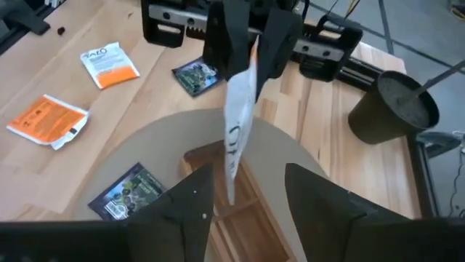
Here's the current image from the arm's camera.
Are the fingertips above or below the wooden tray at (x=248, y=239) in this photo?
Above.
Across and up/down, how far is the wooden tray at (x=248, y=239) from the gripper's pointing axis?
1.2 centimeters right; 18.1 centimeters down.
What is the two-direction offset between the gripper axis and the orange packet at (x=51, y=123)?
25.2 centimeters left; 4.3 centimeters down.
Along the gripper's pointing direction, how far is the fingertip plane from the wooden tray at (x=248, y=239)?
14.0 centimeters.
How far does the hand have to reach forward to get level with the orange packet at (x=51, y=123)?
20.1 centimeters.
